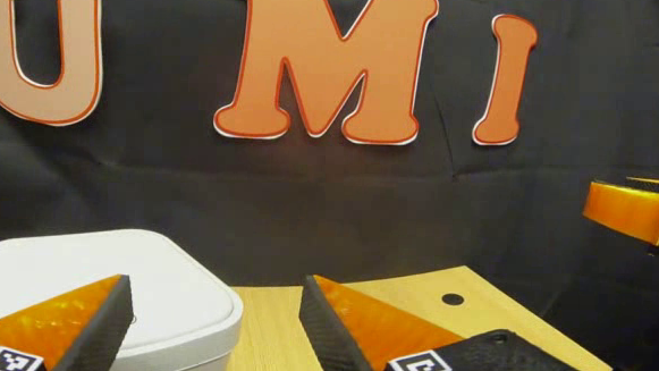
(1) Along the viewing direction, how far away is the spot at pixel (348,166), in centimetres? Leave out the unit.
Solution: 64.3
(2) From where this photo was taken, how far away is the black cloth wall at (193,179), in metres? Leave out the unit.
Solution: 0.567
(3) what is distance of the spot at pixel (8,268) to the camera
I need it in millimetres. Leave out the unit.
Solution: 241
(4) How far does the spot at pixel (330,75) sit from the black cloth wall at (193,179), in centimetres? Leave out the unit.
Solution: 29.6
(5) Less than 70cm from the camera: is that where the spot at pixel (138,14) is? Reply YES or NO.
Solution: YES
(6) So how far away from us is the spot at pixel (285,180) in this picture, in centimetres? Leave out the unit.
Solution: 61.7
